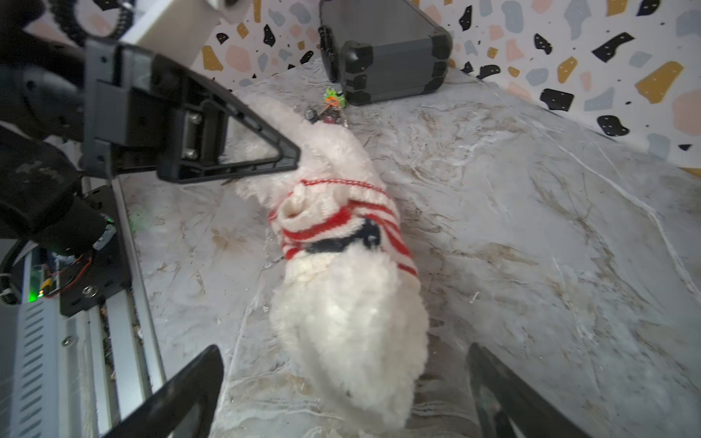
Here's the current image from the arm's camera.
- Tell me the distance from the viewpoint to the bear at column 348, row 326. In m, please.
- Estimated at 0.10 m.
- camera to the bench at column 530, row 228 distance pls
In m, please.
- I'd estimate 0.33 m.
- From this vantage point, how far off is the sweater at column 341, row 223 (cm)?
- That's 13 cm.
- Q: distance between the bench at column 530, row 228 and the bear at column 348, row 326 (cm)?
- My estimate is 33 cm.
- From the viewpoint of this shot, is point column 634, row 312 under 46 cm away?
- Yes.
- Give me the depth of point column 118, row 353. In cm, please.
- Close to 27 cm.
